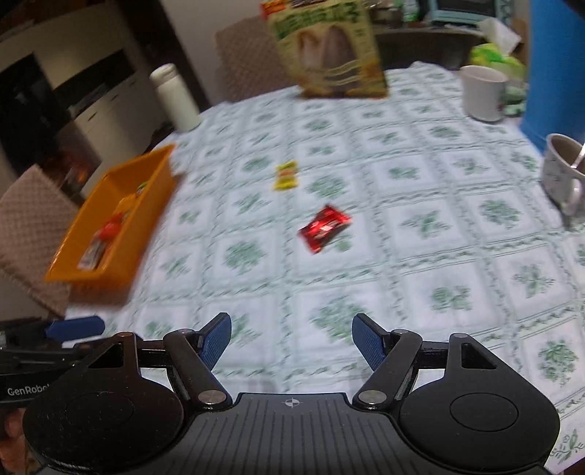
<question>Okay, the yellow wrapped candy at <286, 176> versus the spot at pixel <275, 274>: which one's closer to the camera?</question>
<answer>Going with the spot at pixel <275, 274>.</answer>
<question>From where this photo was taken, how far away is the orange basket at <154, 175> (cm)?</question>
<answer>Roughly 36.9 centimeters from the viewpoint.</answer>
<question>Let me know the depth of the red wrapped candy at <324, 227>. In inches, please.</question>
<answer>The red wrapped candy at <324, 227> sits about 11.1 inches away.</answer>
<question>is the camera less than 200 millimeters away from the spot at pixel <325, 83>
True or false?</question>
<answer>False.</answer>
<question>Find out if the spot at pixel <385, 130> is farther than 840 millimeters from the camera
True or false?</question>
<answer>False.</answer>
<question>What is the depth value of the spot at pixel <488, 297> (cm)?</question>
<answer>That's 19.7 centimeters.</answer>
